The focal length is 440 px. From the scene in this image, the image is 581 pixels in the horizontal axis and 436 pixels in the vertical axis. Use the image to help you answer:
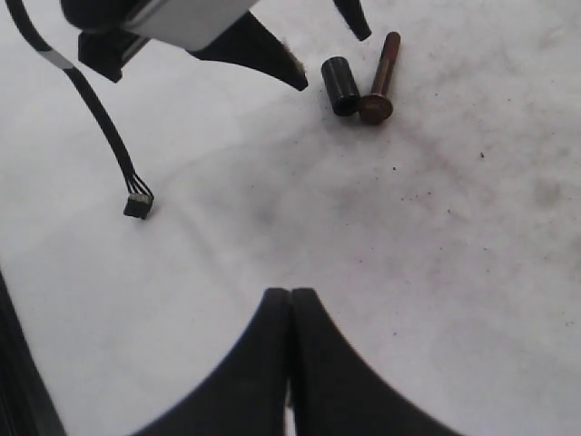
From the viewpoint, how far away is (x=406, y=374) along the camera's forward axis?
0.645 ft

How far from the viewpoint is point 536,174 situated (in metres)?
0.237

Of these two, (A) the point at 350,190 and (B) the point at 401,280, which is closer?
(B) the point at 401,280

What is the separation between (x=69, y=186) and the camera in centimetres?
27.1

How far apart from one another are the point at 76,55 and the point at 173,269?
0.190m

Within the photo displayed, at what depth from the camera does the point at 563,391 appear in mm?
186

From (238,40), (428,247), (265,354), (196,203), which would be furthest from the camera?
(196,203)

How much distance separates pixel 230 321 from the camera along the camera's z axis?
0.715ft

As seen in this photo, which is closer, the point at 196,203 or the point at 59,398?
the point at 59,398

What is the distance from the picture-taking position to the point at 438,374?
0.640ft

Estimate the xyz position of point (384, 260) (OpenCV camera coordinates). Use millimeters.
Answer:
(46, 31, 223)

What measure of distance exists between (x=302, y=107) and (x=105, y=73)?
0.391 feet

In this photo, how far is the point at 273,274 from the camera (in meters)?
0.227

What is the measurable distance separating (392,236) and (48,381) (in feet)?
0.597

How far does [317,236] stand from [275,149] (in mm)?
63

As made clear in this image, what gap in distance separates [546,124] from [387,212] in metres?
0.105

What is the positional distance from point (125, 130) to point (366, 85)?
157 millimetres

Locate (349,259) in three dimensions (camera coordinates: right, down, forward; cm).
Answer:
(2.9, 3.1, 22.6)

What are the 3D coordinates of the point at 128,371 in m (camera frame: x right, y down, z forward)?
(-0.077, 0.082, 0.212)

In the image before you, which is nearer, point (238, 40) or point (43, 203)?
point (238, 40)

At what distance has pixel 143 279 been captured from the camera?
9.24 inches

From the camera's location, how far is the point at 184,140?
0.278 meters

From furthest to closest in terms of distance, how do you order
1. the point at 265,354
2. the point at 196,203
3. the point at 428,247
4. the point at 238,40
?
the point at 196,203
the point at 428,247
the point at 238,40
the point at 265,354
